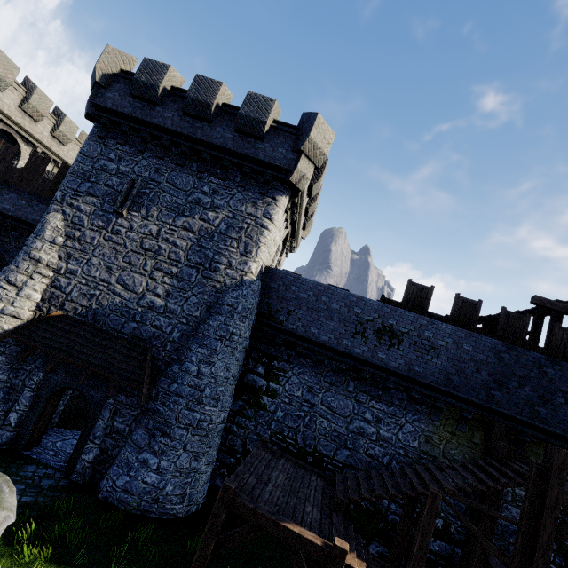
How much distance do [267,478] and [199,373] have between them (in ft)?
14.1

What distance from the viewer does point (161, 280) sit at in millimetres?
12023

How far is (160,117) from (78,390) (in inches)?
477

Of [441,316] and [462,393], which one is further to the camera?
[441,316]

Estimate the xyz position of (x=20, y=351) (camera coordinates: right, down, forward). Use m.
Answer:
(-10.71, 2.76, 11.55)

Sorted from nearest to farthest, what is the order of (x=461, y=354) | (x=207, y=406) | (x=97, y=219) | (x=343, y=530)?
(x=343, y=530)
(x=207, y=406)
(x=461, y=354)
(x=97, y=219)

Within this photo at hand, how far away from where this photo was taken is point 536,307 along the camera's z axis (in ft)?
41.8

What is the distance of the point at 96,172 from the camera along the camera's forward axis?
12.9 meters

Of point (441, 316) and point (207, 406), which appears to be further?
point (441, 316)

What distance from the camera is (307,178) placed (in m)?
12.7

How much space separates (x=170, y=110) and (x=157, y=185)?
136 inches

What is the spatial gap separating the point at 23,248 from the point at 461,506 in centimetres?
2036

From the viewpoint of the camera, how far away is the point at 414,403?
38.1 ft

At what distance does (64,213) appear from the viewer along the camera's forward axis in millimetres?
12578

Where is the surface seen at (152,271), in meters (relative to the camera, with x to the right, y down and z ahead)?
(-5.61, -0.55, 12.09)

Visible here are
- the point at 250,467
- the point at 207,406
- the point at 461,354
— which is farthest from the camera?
the point at 461,354

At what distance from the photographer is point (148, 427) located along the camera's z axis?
10633mm

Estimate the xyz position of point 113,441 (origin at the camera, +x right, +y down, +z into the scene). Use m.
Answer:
(-6.58, 6.07, 10.94)

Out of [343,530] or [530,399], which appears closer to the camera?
[343,530]

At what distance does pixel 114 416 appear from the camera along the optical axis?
11094mm

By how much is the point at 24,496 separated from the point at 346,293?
43.3ft

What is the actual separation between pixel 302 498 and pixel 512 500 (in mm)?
8320

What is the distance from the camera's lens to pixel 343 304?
41.5ft
